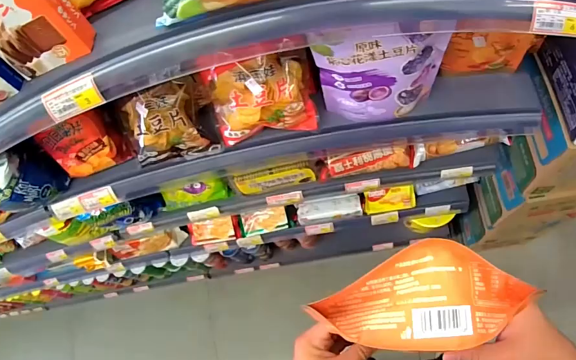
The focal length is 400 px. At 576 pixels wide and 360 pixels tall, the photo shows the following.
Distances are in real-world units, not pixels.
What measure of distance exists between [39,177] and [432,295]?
0.61 meters

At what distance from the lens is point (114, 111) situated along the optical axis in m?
0.57

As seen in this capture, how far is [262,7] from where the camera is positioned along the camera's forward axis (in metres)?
0.34

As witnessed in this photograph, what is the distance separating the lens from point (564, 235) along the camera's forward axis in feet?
3.85

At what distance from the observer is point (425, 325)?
233 millimetres

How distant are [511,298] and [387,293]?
96mm

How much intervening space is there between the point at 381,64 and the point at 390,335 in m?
0.33

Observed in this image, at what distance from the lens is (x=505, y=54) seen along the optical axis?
1.699 feet

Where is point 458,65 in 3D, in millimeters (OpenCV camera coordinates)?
(245, -182, 538)

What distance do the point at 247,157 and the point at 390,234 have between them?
2.354 feet

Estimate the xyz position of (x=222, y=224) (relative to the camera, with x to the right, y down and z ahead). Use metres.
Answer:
(-0.176, 0.115, 1.050)

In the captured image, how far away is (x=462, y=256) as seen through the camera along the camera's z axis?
0.819 feet

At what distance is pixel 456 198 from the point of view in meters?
1.00

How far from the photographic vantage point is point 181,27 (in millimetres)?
348

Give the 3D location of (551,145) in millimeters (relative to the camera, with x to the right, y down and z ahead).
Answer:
(448, -82, 577)

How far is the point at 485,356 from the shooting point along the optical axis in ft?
0.98
